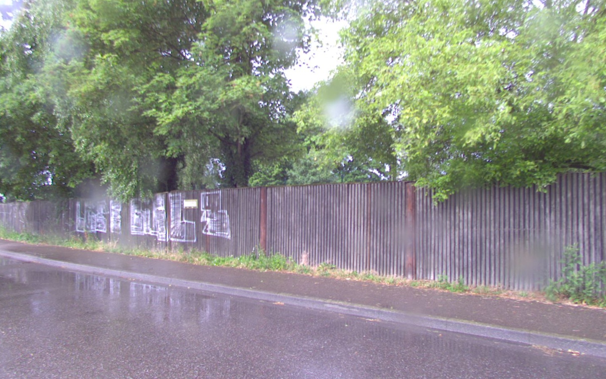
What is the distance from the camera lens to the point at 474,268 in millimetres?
7801

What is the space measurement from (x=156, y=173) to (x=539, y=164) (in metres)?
13.3

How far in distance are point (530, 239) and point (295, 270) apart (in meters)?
4.94

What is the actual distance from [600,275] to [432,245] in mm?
2785

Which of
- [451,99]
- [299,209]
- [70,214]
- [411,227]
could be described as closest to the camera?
[451,99]

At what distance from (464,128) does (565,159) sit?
172 centimetres

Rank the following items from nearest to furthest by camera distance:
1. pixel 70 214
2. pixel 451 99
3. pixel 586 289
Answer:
1. pixel 451 99
2. pixel 586 289
3. pixel 70 214

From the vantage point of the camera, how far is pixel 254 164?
42.9ft

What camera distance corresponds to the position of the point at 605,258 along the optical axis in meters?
6.71

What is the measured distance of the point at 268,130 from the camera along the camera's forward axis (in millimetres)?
12889

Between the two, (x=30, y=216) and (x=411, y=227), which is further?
(x=30, y=216)

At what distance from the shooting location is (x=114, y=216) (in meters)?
15.6

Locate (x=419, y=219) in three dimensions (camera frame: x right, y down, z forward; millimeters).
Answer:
(2390, 593, 8586)

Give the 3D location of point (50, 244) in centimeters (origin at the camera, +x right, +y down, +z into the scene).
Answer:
(-1077, 228, 1765)

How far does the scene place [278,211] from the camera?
10.6 m

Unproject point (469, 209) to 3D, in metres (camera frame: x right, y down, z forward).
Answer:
(3.17, 0.37, 8.00)

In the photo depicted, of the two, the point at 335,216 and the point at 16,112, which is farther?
the point at 16,112

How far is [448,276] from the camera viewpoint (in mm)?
7666

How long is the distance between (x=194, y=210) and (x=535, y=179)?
9.05 meters

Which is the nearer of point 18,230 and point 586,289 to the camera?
point 586,289

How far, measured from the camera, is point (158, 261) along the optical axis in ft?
40.2

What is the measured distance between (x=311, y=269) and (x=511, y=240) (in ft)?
13.8

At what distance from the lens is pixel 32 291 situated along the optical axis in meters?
23.5
